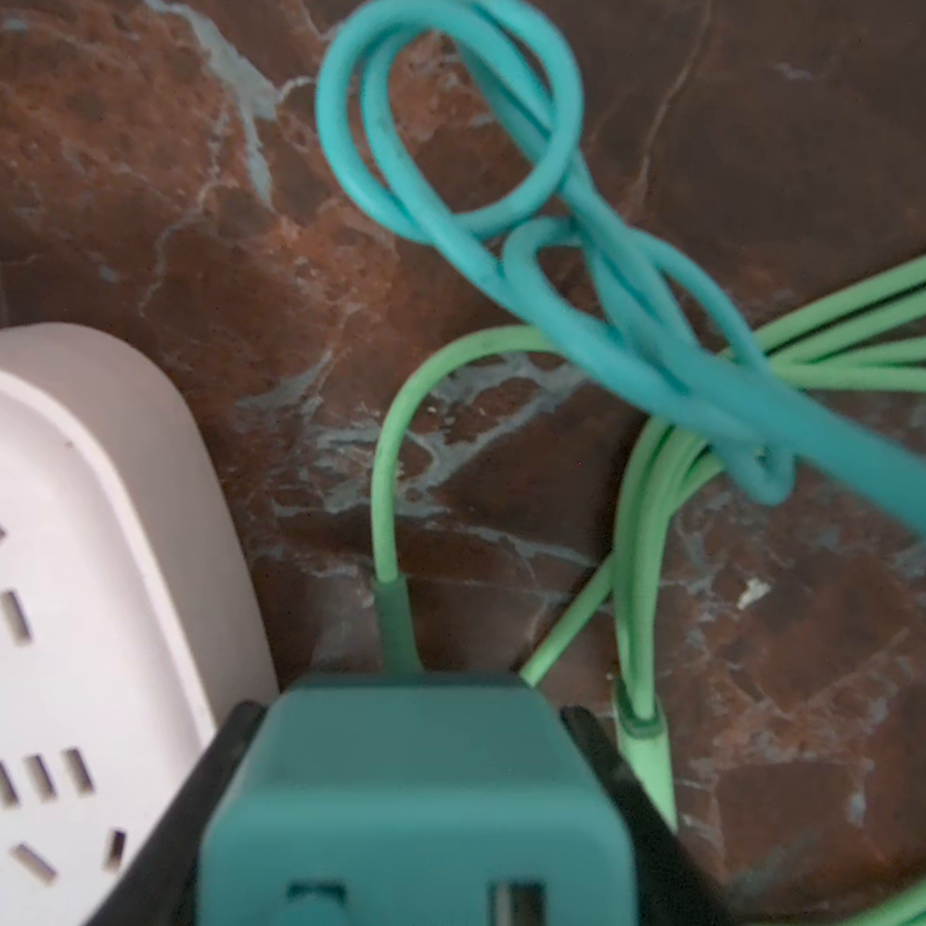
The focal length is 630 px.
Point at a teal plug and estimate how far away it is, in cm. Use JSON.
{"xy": [408, 798], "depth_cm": 6.0}
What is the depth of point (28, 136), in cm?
10.4
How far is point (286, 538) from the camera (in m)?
0.119
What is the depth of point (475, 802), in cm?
6.0
